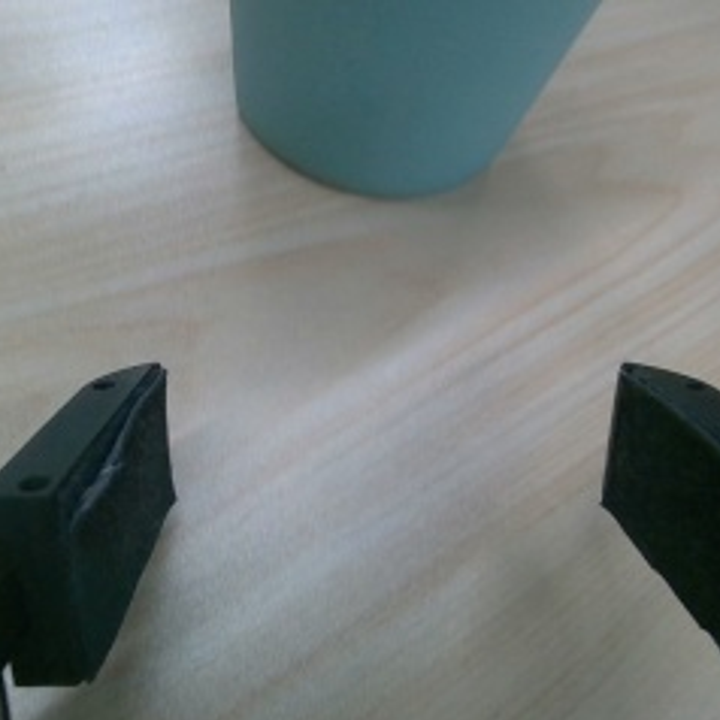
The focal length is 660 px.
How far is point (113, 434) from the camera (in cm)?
7.7
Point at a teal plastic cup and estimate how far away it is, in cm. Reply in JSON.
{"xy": [403, 92], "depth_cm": 12.4}
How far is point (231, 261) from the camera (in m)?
0.136
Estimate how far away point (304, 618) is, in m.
0.105
